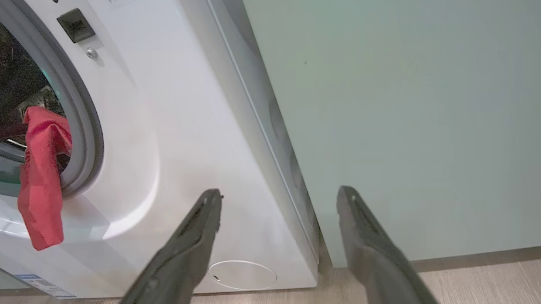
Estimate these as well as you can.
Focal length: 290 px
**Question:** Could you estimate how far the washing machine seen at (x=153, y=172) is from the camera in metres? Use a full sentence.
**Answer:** Measured from the camera, the washing machine seen at (x=153, y=172) is 0.328 m away.

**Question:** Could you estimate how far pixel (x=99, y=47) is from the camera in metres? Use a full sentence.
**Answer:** Measured from the camera, pixel (x=99, y=47) is 0.239 m away.

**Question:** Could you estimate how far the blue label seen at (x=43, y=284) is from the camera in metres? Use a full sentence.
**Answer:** Measured from the camera, the blue label seen at (x=43, y=284) is 0.585 m away.

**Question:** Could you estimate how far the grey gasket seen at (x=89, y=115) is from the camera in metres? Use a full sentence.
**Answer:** Measured from the camera, the grey gasket seen at (x=89, y=115) is 0.291 m away.

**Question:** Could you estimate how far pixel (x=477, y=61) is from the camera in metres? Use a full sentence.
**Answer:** Measured from the camera, pixel (x=477, y=61) is 0.208 m away.

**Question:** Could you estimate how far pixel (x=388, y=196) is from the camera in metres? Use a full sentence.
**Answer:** Measured from the camera, pixel (x=388, y=196) is 0.314 m away.

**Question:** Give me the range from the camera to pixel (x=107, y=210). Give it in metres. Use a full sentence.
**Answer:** Pixel (x=107, y=210) lies at roughly 0.404 m from the camera.

